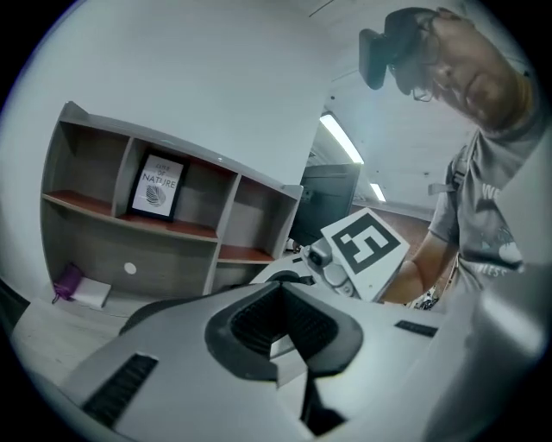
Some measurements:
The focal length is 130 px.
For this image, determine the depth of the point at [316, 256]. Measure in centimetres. 13.5
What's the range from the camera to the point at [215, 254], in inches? 15.1
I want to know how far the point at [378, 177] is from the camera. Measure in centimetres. 289.4
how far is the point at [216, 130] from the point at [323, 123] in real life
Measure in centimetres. 158.4
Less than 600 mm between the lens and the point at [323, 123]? no
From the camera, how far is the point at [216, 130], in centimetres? 39.3
